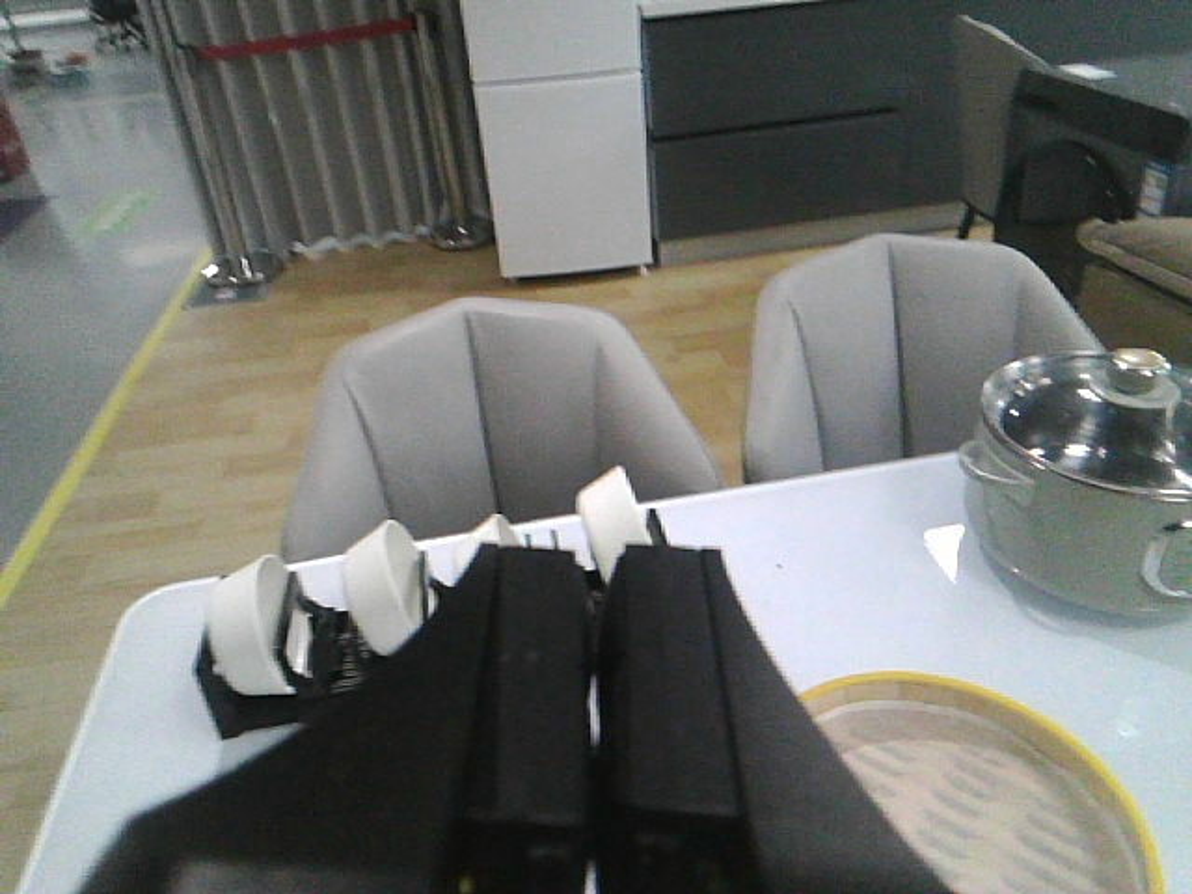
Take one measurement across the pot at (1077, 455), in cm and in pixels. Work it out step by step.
Physical size: about 22.7 cm
Opposite edges: (1075, 354), (1075, 602)
Apparent size = 602 - 354 = 248 px
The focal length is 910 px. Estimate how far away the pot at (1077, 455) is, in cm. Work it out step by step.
Distance from the camera = focal length * physical size / apparent size = 910 * 22.7 / 248 = 83.3 cm
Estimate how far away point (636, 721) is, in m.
0.080
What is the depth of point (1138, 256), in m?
1.767
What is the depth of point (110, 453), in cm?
277.3
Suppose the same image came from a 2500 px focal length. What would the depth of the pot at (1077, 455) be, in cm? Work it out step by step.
Distance from the camera = focal length * physical size / apparent size = 2500 * 22.7 / 248 = 228.8 cm
